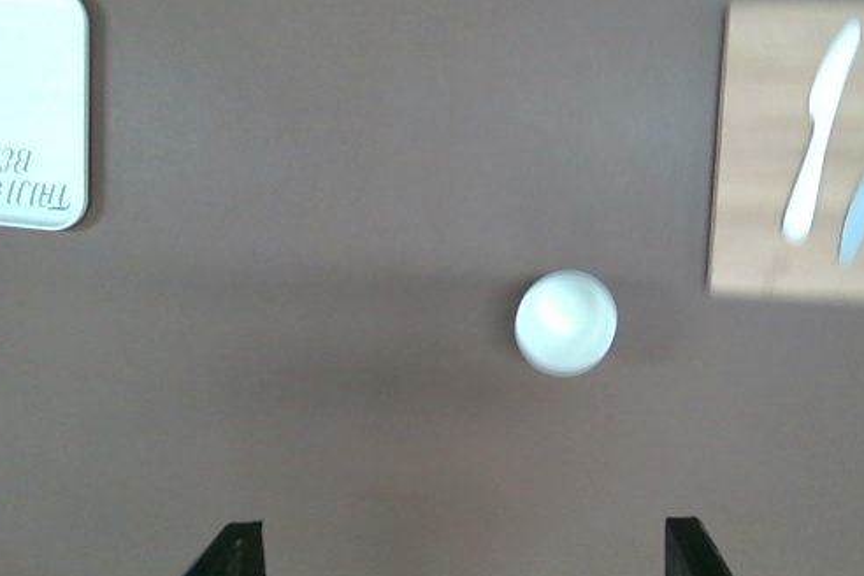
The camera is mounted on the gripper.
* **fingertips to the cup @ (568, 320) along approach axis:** 15.6 in
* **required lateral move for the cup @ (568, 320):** right
